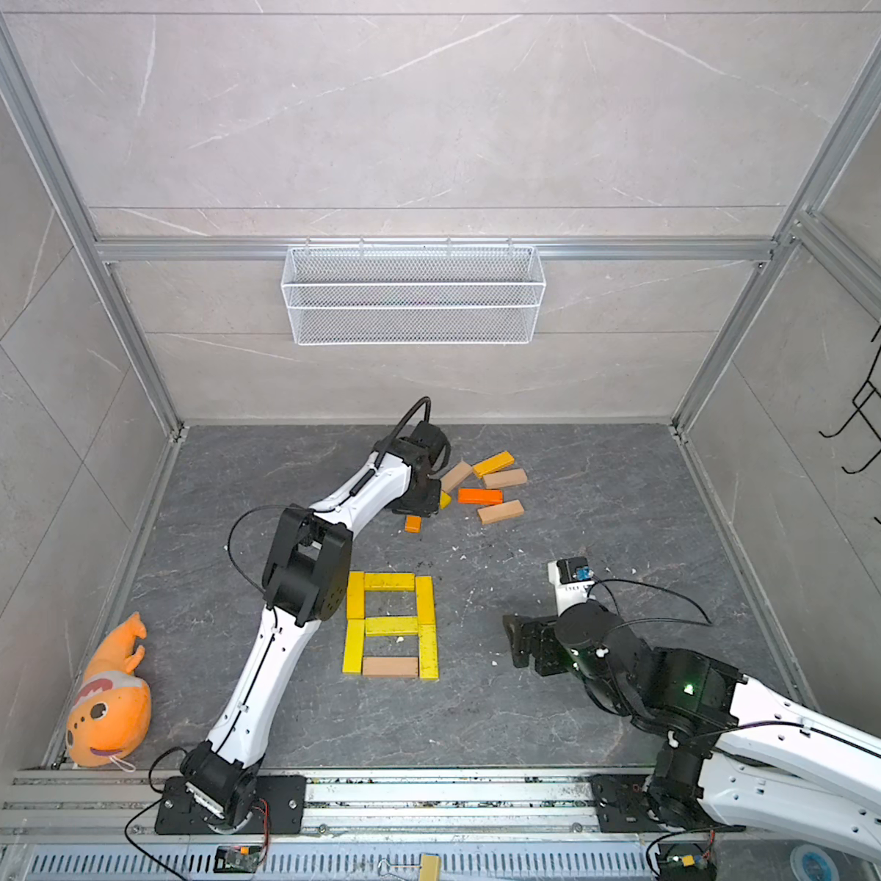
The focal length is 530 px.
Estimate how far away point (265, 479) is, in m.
1.13
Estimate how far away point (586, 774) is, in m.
0.79
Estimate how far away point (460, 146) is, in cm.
82.1
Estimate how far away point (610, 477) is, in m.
1.14
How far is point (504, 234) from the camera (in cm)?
93.2
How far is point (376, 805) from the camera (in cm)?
76.4
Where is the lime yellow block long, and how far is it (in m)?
(396, 625), 0.912 m
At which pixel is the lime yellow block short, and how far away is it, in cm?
(424, 585), 96.0 cm
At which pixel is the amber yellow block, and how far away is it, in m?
(500, 460), 1.154 m
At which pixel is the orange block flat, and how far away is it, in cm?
(463, 495), 109.0 cm
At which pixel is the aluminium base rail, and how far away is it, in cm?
(432, 826), 74.5 cm
